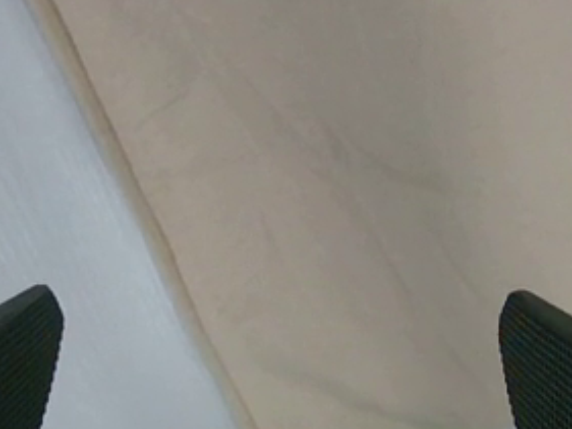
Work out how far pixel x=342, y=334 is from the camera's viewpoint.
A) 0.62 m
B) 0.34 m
B

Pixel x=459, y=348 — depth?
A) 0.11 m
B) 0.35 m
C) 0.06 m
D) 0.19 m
B

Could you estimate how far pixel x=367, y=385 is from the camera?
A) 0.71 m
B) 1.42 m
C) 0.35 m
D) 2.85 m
C

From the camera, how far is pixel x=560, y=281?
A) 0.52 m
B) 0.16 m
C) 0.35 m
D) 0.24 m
C

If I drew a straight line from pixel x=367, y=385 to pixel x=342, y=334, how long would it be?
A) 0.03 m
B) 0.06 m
A

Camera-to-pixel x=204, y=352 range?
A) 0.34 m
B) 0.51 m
A

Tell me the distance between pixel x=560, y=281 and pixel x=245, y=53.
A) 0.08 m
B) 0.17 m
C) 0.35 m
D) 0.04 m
B

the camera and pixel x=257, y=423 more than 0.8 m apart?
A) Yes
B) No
B

